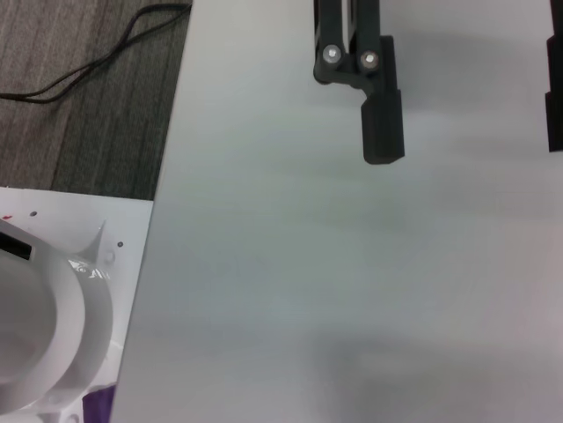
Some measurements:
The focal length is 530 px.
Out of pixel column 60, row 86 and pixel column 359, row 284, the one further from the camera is pixel column 60, row 86.
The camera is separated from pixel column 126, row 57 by 136.1 cm.
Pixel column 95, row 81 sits 134.7 cm from the camera.
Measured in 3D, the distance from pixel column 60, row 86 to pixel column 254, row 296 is 131.3 cm.
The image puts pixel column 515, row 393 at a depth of 20.0 cm.
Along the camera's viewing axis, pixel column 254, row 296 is 21.7 cm out.
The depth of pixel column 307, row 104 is 24.1 cm.
